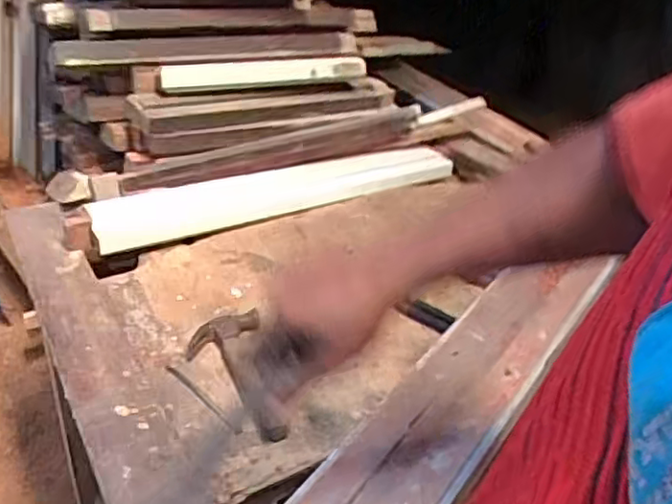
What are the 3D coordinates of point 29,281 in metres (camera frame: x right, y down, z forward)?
(-0.521, 0.050, 1.082)

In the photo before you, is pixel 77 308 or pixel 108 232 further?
pixel 108 232

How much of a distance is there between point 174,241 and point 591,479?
1004mm

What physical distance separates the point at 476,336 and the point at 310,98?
2.847ft

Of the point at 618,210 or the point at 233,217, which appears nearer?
the point at 618,210

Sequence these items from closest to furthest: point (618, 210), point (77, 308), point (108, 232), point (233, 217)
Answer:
1. point (618, 210)
2. point (77, 308)
3. point (108, 232)
4. point (233, 217)

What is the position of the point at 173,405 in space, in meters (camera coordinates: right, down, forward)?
(-0.209, 0.199, 0.834)

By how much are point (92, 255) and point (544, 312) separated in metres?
0.74

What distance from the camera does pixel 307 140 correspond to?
4.769 feet

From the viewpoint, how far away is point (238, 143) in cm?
138.8

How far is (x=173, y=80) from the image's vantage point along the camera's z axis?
138.5 centimetres

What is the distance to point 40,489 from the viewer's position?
1.41m

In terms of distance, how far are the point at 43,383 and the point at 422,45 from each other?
4.693ft

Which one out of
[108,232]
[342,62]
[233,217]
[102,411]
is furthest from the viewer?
[342,62]

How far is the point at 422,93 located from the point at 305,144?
0.92 meters

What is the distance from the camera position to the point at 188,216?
1.20m

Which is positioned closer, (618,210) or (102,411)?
(618,210)

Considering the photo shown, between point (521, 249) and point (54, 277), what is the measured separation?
78.5cm

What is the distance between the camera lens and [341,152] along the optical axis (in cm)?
144.4

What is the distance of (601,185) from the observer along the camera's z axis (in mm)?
470

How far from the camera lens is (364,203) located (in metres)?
1.35

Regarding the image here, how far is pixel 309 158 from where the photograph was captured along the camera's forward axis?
1.42m

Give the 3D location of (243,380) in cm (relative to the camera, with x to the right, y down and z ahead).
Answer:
(-12.3, 17.2, 86.9)
